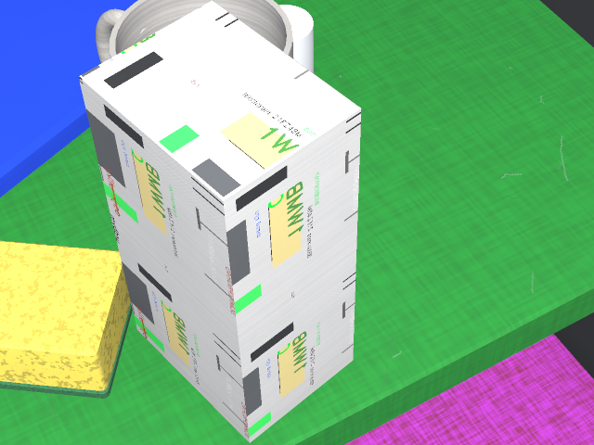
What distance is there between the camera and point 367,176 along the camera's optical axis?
2.058ft

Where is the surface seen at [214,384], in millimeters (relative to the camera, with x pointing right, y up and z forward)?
(-38, -75, 511)

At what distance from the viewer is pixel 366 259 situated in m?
0.59

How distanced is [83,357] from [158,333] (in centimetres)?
4.2

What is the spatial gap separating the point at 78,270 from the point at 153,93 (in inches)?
5.76

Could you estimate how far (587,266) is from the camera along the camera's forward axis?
0.58 metres

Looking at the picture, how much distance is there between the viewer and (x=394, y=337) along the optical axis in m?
0.56

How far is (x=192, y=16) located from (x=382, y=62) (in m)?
0.26

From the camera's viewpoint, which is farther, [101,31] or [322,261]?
[101,31]

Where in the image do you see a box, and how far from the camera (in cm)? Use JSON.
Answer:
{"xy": [231, 209], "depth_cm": 39.3}

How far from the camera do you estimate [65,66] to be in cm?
68.8

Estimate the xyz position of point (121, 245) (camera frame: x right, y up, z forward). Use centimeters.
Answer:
(-8.0, -1.0, 50.5)

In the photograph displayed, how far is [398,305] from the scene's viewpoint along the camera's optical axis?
569 millimetres

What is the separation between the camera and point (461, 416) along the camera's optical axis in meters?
1.21

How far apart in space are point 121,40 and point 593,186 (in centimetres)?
27.2

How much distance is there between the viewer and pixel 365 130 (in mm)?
651

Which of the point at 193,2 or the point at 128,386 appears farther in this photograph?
the point at 193,2

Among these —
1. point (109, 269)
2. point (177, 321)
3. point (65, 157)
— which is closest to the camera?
point (177, 321)
